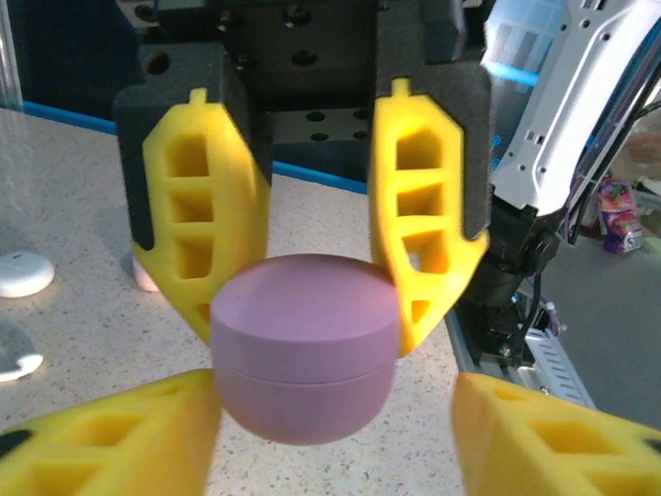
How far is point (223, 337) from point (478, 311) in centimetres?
43.4

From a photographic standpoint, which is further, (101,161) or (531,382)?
(101,161)

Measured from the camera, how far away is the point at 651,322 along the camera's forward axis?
554 millimetres

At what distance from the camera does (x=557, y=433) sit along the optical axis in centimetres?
6.7

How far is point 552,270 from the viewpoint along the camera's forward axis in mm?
618

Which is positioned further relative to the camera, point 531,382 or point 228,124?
point 531,382

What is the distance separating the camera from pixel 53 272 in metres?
0.36

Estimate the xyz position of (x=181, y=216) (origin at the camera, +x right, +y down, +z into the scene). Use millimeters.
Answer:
(-36, -8, 97)

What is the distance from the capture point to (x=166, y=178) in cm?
9.3

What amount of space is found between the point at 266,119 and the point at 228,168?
4.5cm

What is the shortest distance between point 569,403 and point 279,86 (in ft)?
0.35

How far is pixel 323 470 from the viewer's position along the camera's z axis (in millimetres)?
276

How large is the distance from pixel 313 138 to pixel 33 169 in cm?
51.8

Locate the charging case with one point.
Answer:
(305, 351)

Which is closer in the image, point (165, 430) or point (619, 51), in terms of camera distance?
point (165, 430)

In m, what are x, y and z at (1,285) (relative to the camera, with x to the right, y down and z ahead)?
(-0.267, 0.031, 0.323)

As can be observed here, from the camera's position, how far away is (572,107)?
33.2 cm

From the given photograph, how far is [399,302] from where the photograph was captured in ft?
0.29
